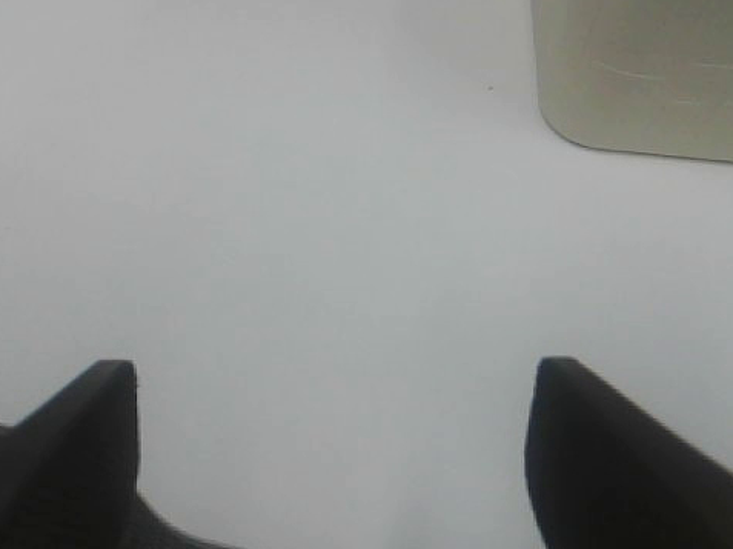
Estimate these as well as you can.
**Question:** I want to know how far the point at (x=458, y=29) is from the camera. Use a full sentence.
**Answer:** Relative to the camera, the point at (x=458, y=29) sits at a depth of 18.7 in.

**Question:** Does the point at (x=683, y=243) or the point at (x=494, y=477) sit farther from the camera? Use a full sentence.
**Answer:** When the point at (x=683, y=243) and the point at (x=494, y=477) are compared by camera distance, the farther is the point at (x=683, y=243).

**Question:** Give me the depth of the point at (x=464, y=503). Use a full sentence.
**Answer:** Seen from the camera, the point at (x=464, y=503) lies at a depth of 13.4 in.

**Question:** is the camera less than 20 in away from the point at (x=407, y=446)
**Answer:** Yes

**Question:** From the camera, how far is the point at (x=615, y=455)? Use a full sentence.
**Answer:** The scene depth at the point at (x=615, y=455) is 3.7 in.

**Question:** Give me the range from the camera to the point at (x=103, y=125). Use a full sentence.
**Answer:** In this image, the depth of the point at (x=103, y=125) is roughly 16.4 in.

